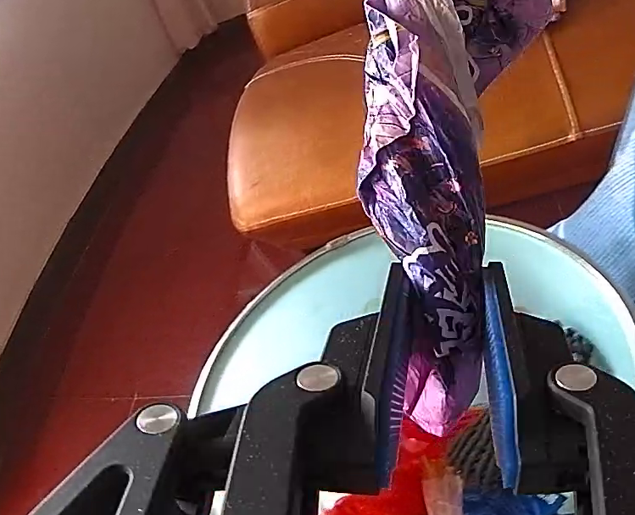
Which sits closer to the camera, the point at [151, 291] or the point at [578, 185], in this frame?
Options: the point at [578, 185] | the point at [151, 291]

the point at [578, 185]

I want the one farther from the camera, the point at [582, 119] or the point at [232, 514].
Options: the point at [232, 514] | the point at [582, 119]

the point at [582, 119]

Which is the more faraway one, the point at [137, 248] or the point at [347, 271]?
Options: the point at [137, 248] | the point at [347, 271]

the point at [137, 248]

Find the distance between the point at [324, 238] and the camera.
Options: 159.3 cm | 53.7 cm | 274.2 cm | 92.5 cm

92.5 cm

